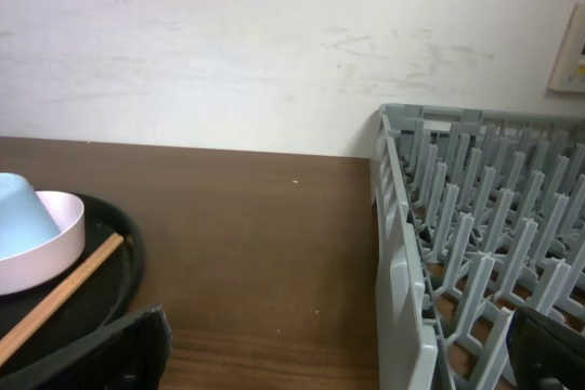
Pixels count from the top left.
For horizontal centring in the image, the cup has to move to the right.
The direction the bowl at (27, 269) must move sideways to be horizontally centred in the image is right.
